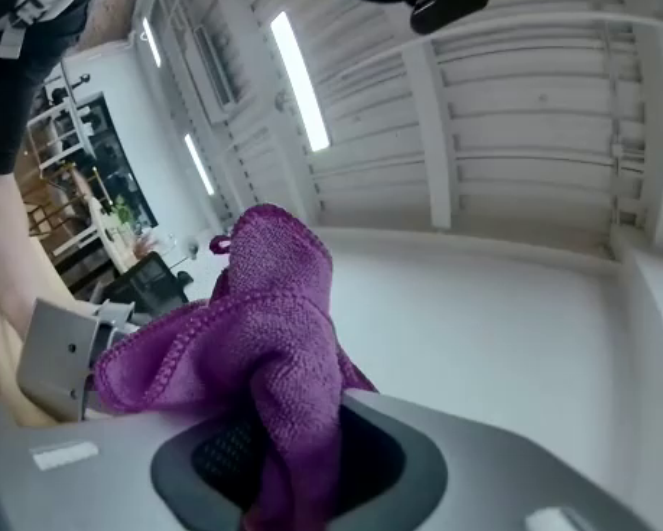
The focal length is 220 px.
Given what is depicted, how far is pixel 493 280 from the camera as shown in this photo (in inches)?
46.84

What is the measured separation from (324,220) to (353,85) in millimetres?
1541

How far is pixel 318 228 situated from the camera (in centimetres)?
247.7

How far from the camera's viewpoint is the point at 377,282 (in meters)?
1.517

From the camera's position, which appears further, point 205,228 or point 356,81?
point 205,228

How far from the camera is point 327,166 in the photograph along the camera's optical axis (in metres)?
2.415

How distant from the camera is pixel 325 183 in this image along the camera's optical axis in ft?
8.433

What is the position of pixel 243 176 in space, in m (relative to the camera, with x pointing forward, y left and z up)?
(3.542, 1.515, 1.585)

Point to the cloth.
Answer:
(273,352)

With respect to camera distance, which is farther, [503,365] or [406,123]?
[406,123]

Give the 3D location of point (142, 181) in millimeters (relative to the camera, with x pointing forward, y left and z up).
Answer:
(3091, 3436, 1646)

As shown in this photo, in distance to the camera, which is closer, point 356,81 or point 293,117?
point 356,81

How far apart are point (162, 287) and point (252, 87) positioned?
277.5cm

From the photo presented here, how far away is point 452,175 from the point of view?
157.2 cm

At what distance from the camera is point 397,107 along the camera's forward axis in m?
1.599

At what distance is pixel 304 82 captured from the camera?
1.395m

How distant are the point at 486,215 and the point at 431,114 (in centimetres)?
88.9

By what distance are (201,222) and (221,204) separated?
57.6 cm
